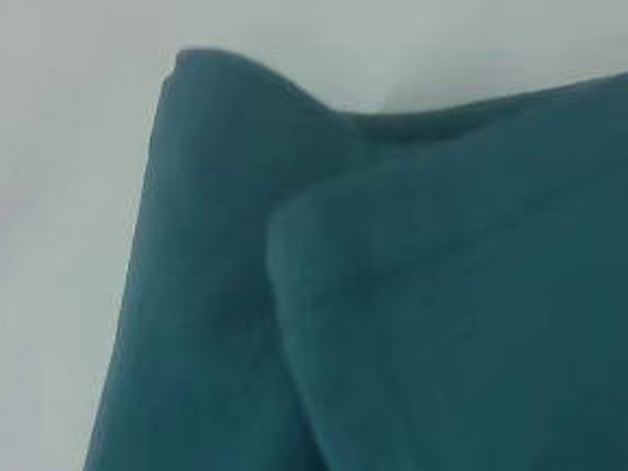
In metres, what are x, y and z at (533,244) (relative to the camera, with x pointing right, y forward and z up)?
(0.040, 0.240, -0.002)

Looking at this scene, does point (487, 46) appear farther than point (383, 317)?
Yes

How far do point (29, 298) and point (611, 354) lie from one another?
7.94 inches

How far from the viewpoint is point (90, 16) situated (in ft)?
1.430

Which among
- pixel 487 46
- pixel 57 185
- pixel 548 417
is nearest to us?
pixel 548 417

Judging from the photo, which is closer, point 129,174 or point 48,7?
point 129,174

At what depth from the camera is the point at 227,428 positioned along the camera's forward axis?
0.244m

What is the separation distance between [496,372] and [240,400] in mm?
50

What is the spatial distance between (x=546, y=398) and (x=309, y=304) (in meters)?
0.046

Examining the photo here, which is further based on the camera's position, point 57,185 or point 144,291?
point 57,185

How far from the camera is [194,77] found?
293 mm

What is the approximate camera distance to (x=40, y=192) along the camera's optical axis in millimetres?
400

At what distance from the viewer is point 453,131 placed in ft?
1.052

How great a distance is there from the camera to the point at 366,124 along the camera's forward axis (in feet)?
1.099

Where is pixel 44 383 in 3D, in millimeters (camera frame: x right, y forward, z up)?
(-73, 354, -40)

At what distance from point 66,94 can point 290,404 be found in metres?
0.206

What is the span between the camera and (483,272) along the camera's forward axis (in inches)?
9.42

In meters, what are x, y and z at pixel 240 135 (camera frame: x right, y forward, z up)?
(-0.016, 0.282, 0.021)

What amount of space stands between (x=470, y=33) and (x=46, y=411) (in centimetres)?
14.9

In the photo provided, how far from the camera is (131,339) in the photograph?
0.849 feet

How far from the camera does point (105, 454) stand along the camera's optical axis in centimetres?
24.8

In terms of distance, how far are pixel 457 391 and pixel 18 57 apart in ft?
0.860

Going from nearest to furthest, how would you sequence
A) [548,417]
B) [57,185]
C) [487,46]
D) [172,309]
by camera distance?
[548,417]
[172,309]
[487,46]
[57,185]
